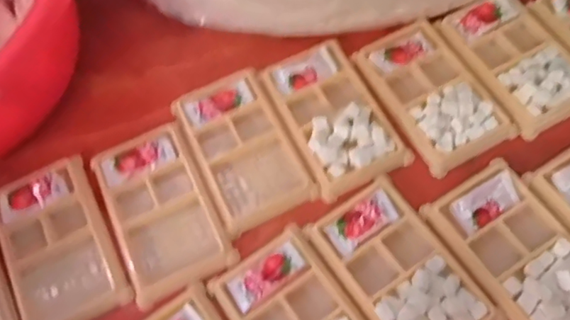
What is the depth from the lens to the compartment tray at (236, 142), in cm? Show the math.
Edges: (212, 82), (276, 216)
Actual span parallel to the image plane ≈ 12.4 cm
Span in pixels = √((276 - 212)² + (216 - 82)²) = 148 px
Focal length ≈ 530 px
Depth = focal length × actual span / span in pixels = 530 × 12.4 / 148 = 44.4 cm
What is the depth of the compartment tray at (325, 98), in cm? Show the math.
Edges: (301, 52), (369, 181)
Actual span parallel to the image plane ≈ 12.3 cm
Span in pixels = √((369 - 301)² + (181 - 52)²) = 146 px
Depth = focal length × actual span / span in pixels = 530 × 12.3 / 146 = 44.7 cm
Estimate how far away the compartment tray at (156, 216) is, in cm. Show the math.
Edges: (120, 144), (187, 285)
Actual span parallel to the image plane ≈ 12.4 cm
Span in pixels = √((187 - 120)² + (285 - 144)²) = 156 px
Depth = focal length × actual span / span in pixels = 530 × 12.4 / 156 = 42.1 cm
